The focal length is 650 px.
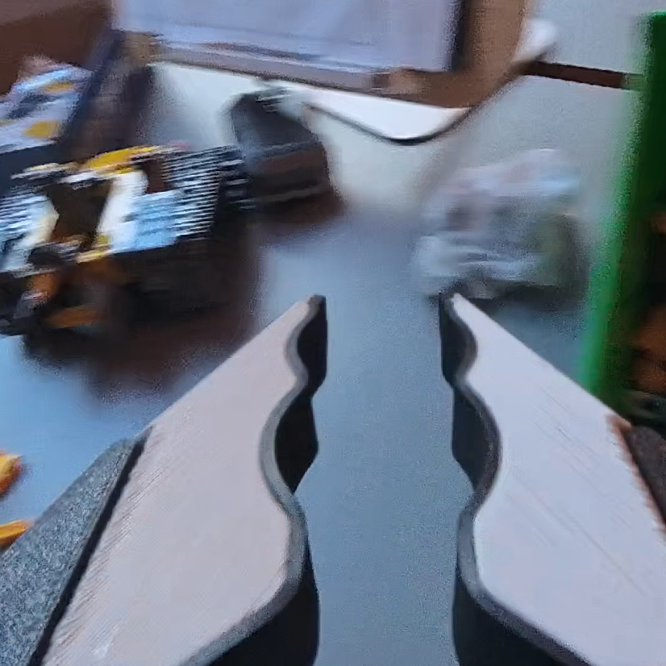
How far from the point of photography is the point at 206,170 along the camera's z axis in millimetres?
424

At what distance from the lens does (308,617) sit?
7.1 cm

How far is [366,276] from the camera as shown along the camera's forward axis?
0.394m

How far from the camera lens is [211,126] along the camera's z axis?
555mm

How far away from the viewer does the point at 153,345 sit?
1.327 feet

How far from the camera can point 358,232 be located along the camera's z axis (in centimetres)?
42.3

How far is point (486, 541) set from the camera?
75 millimetres

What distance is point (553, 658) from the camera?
0.062 metres

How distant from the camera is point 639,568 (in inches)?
2.78
